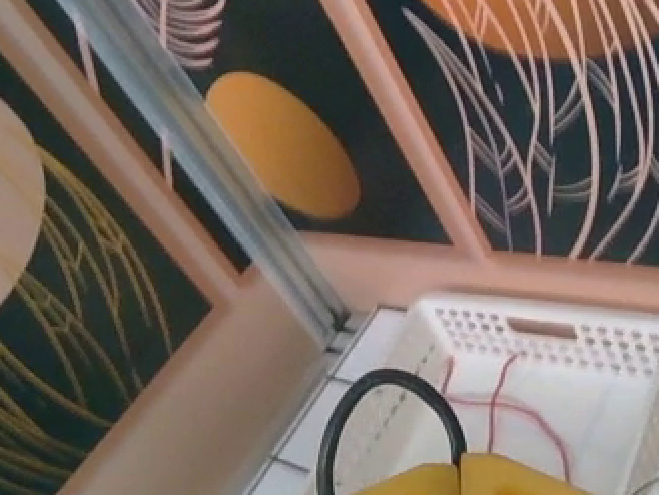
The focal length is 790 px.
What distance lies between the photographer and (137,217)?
0.79 metres

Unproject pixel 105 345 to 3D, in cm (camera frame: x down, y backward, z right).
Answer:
(9.0, -77.5, -20.5)

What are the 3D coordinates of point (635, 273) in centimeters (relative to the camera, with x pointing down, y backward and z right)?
(2.1, -60.1, 24.2)

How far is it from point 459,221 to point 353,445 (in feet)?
0.70

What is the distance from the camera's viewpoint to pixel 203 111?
0.78 metres

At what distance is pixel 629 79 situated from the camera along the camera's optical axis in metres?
0.47

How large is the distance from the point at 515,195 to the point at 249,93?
263 mm

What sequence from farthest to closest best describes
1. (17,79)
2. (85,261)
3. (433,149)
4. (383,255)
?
(383,255) > (85,261) > (17,79) > (433,149)

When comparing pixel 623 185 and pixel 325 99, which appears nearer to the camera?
pixel 623 185

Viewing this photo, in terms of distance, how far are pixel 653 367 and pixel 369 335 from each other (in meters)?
0.33

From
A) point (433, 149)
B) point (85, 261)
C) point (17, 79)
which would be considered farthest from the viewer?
point (85, 261)

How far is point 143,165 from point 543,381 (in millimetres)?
428

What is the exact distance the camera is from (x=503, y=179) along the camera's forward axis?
23.96 inches

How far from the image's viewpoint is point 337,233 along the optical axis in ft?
2.70

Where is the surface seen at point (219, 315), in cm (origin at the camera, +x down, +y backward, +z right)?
(7.0, -86.0, -11.3)

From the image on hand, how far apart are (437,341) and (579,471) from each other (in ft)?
0.63

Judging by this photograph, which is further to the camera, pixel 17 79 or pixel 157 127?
pixel 157 127

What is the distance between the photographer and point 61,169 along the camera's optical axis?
0.73 m

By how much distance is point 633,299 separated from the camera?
0.62 m

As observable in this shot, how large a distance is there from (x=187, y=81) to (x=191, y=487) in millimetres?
410

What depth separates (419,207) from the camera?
70.3 cm

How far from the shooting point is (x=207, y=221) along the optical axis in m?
0.84

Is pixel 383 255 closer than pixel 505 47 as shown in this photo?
No
